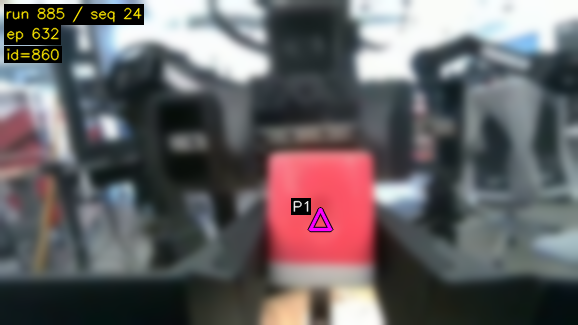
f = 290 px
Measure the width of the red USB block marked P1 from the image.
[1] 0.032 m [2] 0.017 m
1
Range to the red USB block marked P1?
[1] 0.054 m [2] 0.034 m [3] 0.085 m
3
